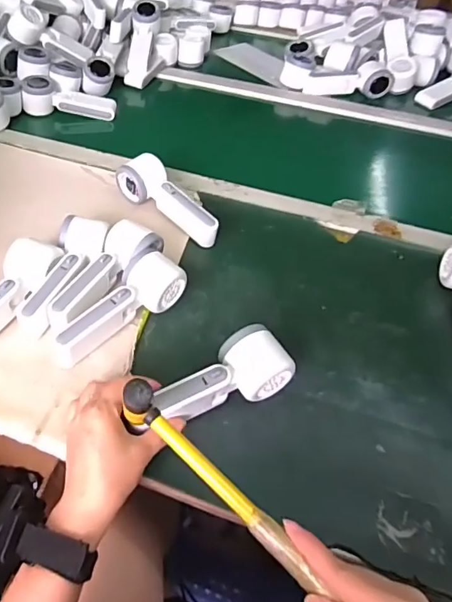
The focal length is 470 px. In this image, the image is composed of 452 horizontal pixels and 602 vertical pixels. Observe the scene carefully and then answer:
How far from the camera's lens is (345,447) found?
0.492m

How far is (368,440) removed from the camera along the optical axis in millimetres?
506

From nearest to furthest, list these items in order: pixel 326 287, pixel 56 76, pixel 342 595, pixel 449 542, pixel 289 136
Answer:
pixel 342 595 → pixel 449 542 → pixel 326 287 → pixel 56 76 → pixel 289 136

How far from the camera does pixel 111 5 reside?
0.922 meters

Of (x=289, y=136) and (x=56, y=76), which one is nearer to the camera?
(x=56, y=76)

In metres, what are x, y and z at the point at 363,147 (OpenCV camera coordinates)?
(0.256, -0.302, 0.943)

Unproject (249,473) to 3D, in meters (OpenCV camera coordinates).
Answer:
(0.015, 0.151, 0.465)

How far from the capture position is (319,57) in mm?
982

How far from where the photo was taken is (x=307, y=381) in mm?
533

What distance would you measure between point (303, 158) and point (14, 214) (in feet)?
1.956

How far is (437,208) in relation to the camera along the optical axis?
1785mm

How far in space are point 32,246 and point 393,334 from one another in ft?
1.394

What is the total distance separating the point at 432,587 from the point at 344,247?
0.376 meters

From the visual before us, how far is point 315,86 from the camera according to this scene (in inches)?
38.80

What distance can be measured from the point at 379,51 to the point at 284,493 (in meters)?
0.943

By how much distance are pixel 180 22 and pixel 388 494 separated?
981 mm

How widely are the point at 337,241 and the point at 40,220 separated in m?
0.409

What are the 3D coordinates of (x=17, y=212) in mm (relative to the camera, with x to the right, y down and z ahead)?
(-294, -126, 616)

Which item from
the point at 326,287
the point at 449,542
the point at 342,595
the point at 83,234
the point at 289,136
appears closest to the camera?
the point at 342,595

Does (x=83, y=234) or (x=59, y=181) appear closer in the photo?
(x=83, y=234)

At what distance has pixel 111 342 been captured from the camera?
0.506 metres

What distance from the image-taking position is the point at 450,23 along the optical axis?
110.7 centimetres

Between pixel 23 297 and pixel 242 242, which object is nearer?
pixel 23 297
